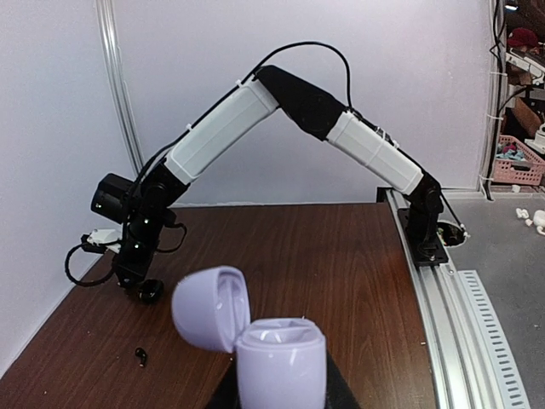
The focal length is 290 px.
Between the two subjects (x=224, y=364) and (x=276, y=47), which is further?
(x=276, y=47)

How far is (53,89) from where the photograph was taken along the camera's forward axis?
0.484 metres

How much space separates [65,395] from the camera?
0.966 ft

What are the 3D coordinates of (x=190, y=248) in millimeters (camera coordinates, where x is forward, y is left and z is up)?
(617, 201, -79)

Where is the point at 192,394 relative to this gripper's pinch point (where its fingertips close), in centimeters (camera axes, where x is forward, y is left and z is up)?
(22.2, 11.6, -18.8)

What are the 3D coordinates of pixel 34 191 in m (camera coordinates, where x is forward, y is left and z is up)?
(0.458, 0.528, 0.047)

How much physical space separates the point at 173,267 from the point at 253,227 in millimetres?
208

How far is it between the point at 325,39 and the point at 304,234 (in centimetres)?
45.6

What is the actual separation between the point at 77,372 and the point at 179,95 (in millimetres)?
691

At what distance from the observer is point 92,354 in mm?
370

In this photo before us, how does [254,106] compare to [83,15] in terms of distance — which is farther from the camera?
[83,15]

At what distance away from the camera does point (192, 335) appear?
0.241 ft

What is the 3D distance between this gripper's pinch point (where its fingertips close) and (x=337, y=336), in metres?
0.323

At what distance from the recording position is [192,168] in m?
0.391

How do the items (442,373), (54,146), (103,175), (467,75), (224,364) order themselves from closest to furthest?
(442,373), (224,364), (54,146), (467,75), (103,175)

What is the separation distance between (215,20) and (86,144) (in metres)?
0.458

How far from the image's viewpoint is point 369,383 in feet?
1.005

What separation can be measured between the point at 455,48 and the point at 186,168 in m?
0.659

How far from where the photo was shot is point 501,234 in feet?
1.645

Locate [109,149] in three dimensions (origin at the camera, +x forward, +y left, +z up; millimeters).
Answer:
(704, 486, 181)

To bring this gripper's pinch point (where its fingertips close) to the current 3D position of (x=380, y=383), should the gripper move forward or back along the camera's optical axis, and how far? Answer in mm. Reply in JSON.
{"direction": "forward", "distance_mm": 209}

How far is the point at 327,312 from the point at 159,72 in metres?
0.724

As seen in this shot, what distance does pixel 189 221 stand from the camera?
28.52 inches

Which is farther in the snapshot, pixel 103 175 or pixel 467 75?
pixel 103 175

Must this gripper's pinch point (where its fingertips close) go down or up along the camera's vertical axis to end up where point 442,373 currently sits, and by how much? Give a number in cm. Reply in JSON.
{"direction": "down", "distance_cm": 15.8}

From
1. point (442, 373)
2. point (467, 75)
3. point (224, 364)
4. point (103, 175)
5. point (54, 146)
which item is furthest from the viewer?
point (103, 175)

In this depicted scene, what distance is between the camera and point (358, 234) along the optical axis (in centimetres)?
58.9
